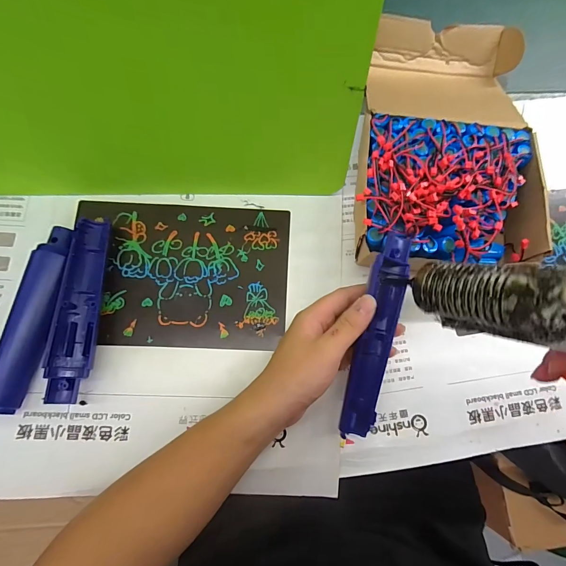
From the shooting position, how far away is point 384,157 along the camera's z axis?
11.75 inches

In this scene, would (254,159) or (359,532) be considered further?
(254,159)

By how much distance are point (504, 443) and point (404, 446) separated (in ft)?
0.309

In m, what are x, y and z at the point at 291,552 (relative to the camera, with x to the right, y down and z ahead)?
(0.010, 0.298, 0.346)

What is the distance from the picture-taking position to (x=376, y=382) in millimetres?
273

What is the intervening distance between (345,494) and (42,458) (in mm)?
314

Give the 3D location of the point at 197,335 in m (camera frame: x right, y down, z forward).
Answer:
(-0.079, 0.051, 0.319)

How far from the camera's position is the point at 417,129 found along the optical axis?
321 mm

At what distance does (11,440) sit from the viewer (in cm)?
28.9

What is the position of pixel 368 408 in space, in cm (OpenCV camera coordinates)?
(7.3, 10.6, 26.9)

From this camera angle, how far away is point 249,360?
311 millimetres

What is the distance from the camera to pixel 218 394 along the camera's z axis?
0.984 feet

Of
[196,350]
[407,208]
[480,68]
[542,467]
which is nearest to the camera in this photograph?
[407,208]

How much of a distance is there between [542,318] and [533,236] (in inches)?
6.82

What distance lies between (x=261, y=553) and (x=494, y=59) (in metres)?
0.619

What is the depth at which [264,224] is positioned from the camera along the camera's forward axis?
1.150ft

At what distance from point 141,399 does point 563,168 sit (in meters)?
0.501

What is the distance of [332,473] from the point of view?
0.280m

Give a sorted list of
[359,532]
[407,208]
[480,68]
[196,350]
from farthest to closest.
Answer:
[480,68] > [359,532] > [196,350] > [407,208]

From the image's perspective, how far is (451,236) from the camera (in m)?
0.292

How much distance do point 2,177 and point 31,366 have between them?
0.231 meters

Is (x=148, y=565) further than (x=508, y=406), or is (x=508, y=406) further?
(x=508, y=406)

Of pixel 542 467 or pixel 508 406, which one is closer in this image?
pixel 508 406
